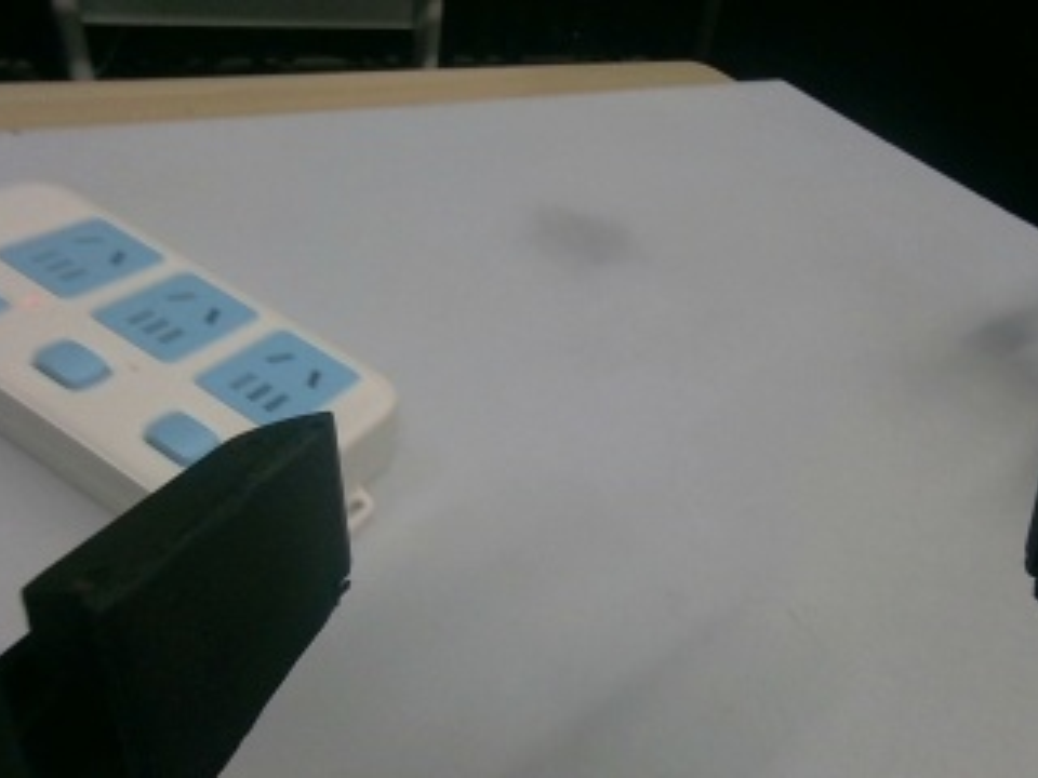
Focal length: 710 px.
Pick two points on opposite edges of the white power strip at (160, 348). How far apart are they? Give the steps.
Actual size: about 7.7 cm
Edge pixels: (78, 485), (205, 274)
Size in the image = sqrt((205 - 78)^2 + (485 - 274)^2) = 246 px
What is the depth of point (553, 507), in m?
0.241
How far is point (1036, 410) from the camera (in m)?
0.367
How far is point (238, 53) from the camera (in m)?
1.790
